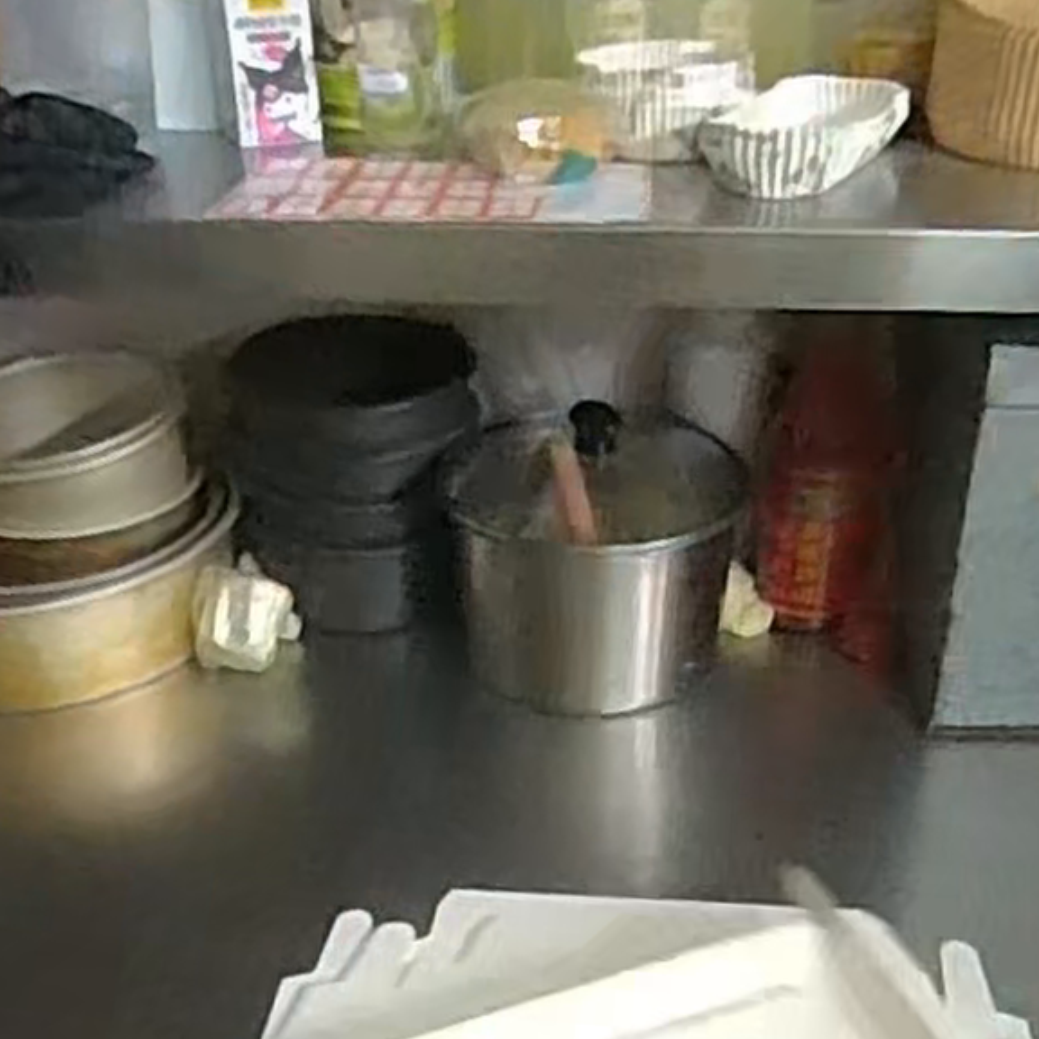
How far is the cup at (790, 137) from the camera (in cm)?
70.2
